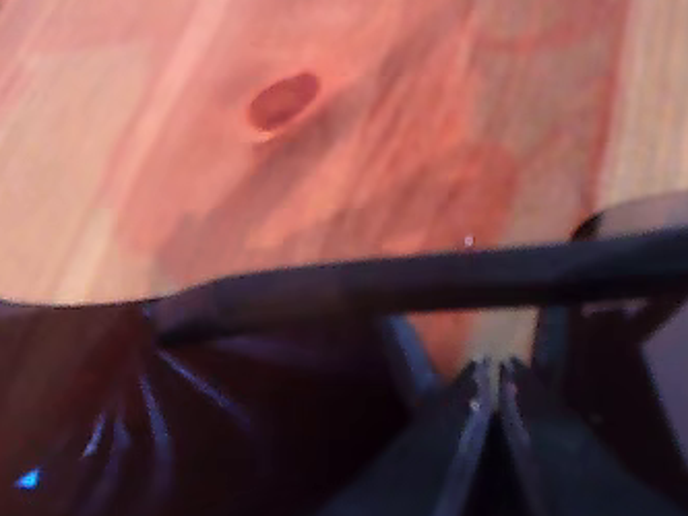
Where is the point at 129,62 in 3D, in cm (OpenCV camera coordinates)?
(-4.5, -4.1, 20.2)

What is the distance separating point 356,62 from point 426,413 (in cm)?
9.2

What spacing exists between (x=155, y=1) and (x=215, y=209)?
2.36 inches

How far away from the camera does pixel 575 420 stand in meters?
0.109

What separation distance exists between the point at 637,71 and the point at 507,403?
0.267 feet

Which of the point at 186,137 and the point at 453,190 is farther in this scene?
the point at 186,137

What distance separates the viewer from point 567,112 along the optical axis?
0.549ft

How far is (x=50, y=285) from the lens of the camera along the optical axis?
178mm

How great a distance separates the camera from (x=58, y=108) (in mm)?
200

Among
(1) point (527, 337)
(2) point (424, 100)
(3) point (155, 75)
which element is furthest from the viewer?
(3) point (155, 75)

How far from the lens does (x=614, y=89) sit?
16.7cm

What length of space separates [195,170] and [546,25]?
0.074 m

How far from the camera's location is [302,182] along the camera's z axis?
0.574 ft

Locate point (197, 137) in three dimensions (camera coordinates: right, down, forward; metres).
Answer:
(-0.028, -0.024, 0.187)

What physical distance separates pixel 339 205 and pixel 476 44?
0.043m

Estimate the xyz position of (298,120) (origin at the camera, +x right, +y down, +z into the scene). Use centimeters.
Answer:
(-0.9, -2.7, 18.2)

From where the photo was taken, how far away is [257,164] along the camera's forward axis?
0.180m

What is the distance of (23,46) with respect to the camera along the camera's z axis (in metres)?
0.212

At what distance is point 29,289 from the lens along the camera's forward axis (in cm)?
17.9

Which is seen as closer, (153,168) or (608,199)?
(608,199)

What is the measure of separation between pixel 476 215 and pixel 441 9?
51 millimetres

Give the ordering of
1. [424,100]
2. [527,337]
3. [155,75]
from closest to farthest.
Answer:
[527,337] < [424,100] < [155,75]
